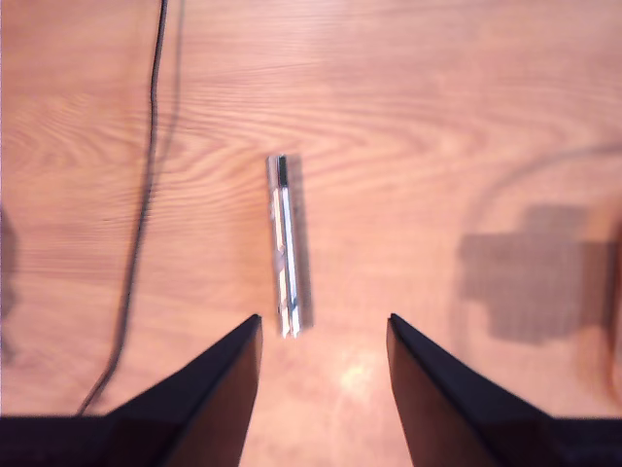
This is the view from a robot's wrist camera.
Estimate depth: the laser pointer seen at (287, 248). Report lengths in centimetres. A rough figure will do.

Approximately 27 cm.

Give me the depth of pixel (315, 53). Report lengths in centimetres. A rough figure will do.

Approximately 29 cm.

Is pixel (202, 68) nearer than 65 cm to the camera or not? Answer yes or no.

Yes.

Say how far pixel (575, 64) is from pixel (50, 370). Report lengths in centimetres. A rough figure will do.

Approximately 41 cm.

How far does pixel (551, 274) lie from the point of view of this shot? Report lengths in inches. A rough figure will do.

Approximately 9 in.

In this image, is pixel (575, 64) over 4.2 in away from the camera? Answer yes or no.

Yes.

